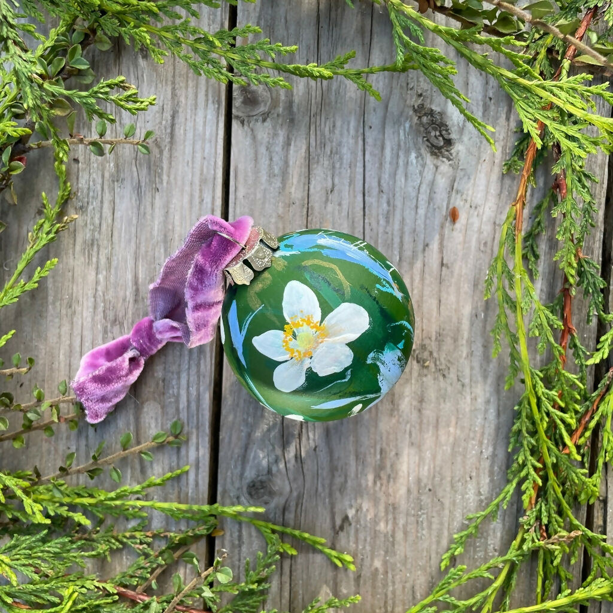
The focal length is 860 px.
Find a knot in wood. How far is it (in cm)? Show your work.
Position in the image: (434, 131)
Endpoints: (420, 104), (449, 158)
Span in the image = √((449 - 420)² + (158 - 104)²) = 61 px
True span ≈ 2.8 cm
Depth = focal length × true span / span in the image = 860 × 2.8 / 61 = 39.5 cm
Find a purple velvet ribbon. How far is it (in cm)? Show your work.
Position in the image: (168, 314)
Endpoints: (85, 417), (249, 217)
Span in the image = √((249 - 85)² + (417 - 217)²) = 259 px
True span ≈ 11.5 cm
Depth = focal length × true span / span in the image = 860 × 11.5 / 259 = 38.2 cm
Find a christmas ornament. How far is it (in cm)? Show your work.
Position in the image: (270, 321)
Endpoints: (81, 360), (412, 313)
Span in the image = √((412 - 81)² + (360 - 313)²) = 334 px
True span ≈ 13.1 cm
Depth = focal length × true span / span in the image = 860 × 13.1 / 334 = 33.7 cm
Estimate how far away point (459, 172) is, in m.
0.397
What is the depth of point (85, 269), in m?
0.412
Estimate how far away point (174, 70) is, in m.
0.403
